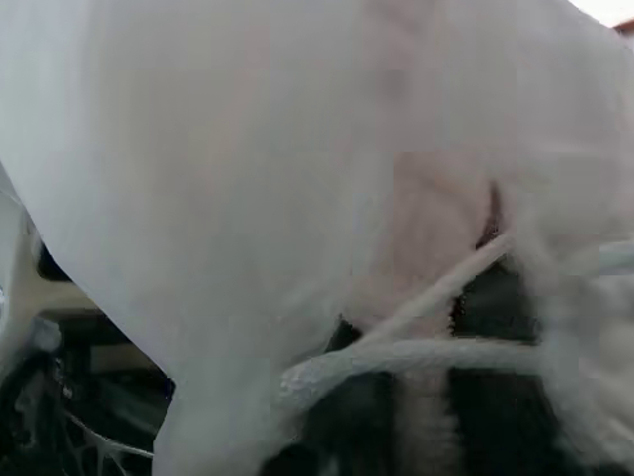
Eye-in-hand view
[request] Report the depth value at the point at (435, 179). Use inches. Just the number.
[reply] 2.9
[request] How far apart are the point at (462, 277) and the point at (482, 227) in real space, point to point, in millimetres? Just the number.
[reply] 10
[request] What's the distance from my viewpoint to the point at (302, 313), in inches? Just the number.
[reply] 3.0
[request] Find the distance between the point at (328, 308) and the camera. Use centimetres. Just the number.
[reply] 7.3
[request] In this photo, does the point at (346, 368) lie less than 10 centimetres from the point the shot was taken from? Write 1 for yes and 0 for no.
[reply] 1
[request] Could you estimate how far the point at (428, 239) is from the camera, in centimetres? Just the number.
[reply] 7.2
